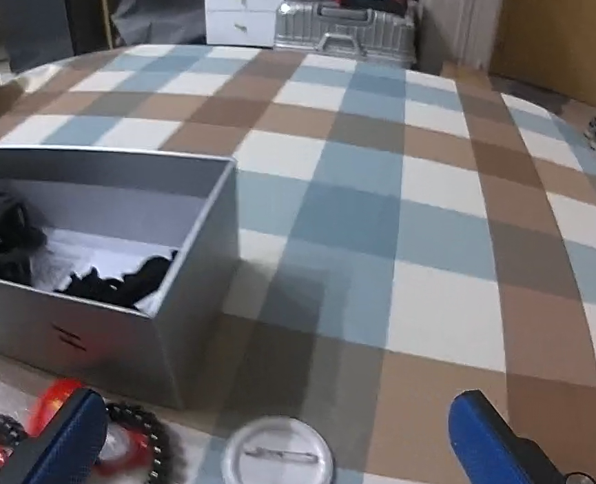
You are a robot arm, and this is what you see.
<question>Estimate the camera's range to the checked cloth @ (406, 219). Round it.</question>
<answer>27 centimeters</answer>
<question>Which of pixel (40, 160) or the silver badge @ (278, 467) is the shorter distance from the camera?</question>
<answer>the silver badge @ (278, 467)</answer>
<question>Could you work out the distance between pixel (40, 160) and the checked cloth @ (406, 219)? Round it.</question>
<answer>23 centimeters</answer>
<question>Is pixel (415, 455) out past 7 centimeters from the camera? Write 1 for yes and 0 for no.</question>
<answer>1</answer>
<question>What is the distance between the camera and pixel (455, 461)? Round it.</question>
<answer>15 centimeters</answer>
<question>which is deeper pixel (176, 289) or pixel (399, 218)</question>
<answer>pixel (399, 218)</answer>
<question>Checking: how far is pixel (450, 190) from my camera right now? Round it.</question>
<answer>30 centimeters</answer>
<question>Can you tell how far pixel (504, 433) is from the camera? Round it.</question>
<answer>8 centimeters</answer>
